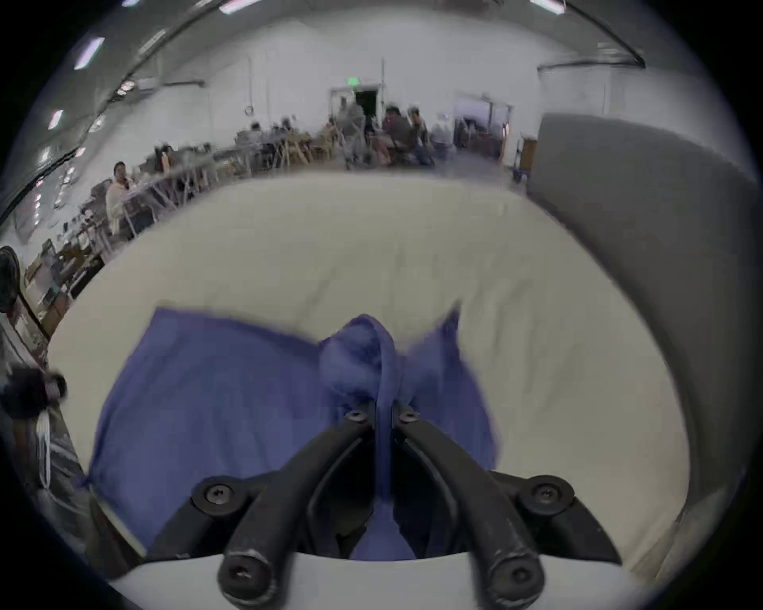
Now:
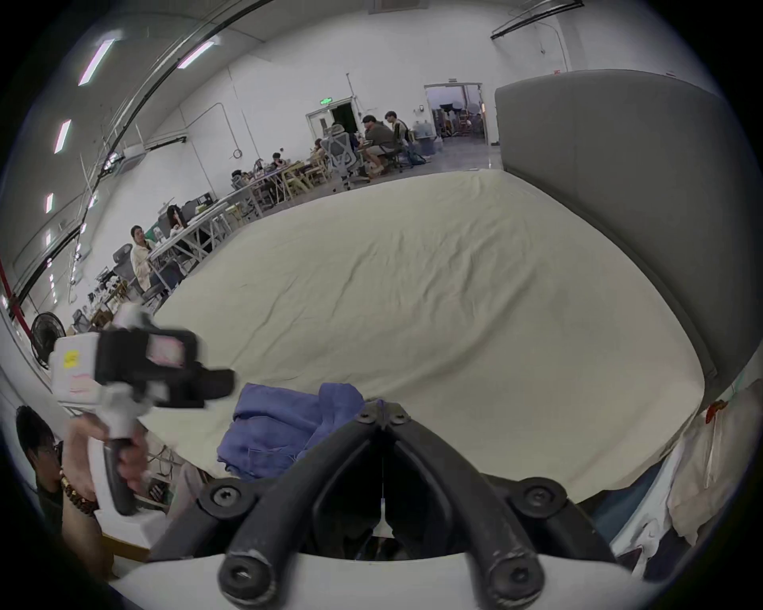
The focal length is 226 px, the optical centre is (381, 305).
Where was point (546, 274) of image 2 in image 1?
[580, 351]
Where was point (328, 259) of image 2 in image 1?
[292, 250]
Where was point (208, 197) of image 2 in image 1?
[207, 147]
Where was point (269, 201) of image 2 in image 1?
[265, 165]
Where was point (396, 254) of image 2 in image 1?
[386, 267]
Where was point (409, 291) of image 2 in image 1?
[395, 338]
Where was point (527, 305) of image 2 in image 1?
[558, 400]
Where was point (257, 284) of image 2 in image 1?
[199, 262]
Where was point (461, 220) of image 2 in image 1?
[478, 241]
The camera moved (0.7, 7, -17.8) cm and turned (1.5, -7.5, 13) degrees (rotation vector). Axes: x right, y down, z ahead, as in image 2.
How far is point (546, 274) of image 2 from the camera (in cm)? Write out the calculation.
Same point in image 1: (580, 351)
Lens distortion: too large to triangulate
Depth ≈ 39.7 cm
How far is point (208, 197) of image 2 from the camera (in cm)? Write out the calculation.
Same point in image 1: (207, 147)
Lens distortion: too large to triangulate
Depth ≈ 625.3 cm
